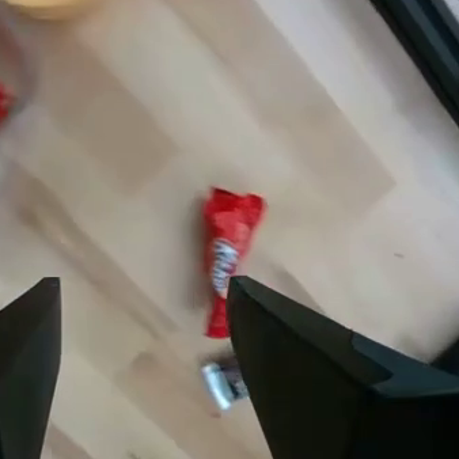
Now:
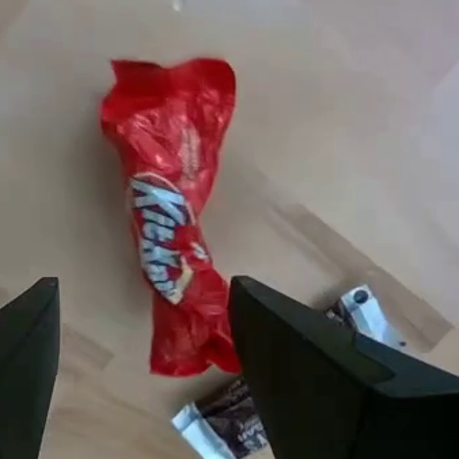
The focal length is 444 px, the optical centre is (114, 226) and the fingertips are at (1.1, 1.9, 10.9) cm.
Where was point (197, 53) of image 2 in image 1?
[250, 192]
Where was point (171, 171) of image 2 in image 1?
[233, 239]
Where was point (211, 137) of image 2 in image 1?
[251, 228]
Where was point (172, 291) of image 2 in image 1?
[223, 292]
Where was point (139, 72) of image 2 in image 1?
[223, 195]
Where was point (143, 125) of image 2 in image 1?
[222, 217]
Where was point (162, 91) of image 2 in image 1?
[233, 205]
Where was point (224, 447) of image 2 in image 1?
[229, 392]
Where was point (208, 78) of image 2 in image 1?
[254, 203]
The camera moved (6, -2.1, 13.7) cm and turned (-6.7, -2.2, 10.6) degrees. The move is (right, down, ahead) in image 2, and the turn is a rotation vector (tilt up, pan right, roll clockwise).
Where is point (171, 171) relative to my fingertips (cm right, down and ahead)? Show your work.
In image 1: (233, 239)
Lens distortion: small
Without the rotation = (233, 239) rotated by (6.7, 2.2, -10.6) degrees = (248, 163)
Parallax in x = 248 − 171 = 77 px
Pixels from centre = 248 − 114 = 134 px
Depth = (focal length × move right − pixels from centre × move ahead) ÷ parallax = (444 × 6 − 134 × 13.7) ÷ 77 = (2664 − 1835.8) ÷ 77 = 828.2 ÷ 77 = 10.8 cm
Right of the camera = (x − centre x) × depth ÷ focal length = (171 − 114) × 10.8 ÷ 444 = 1.4 cm
Down from the camera = (y − centre y) × depth ÷ focal length = (171 − 226) × 10.8 ÷ 444 = -1.3 cm
From the fingertips = (right, down, depth) − fingertips = (1.4, -1.3, 10.8) − (1.1, 1.9, 10.9) = (0.3, -3.2, -0.1) cm
Is that point where the fingertips would close? no
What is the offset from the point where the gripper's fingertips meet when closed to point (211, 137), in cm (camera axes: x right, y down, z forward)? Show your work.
In image 1: (251, 228)
Lens distortion: small
Without the rotation = (251, 228) rotated by (6.7, 2.2, -10.6) degrees = (264, 148)
Parallax in x = 264 − 211 = 53 px
Pixels from centre = 264 − 114 = 150 px
Depth = (focal length × move right − pixels from centre × move ahead) ÷ parallax = (444 × 6 − 150 × 13.7) ÷ 53 = (2664 − 2055) ÷ 53 = 609 ÷ 53 = 11.5 cm
Right of the camera = (x − centre x) × depth ÷ focal length = (211 − 114) × 11.5 ÷ 444 = 2.5 cm
Down from the camera = (y − centre y) × depth ÷ focal length = (137 − 226) × 11.5 ÷ 444 = -2.3 cm
From the fingertips = (right, down, depth) − fingertips = (2.5, -2.3, 11.5) − (1.1, 1.9, 10.9) = (1.4, -4.2, 0.6) cm
Is that point where the fingertips would close? no
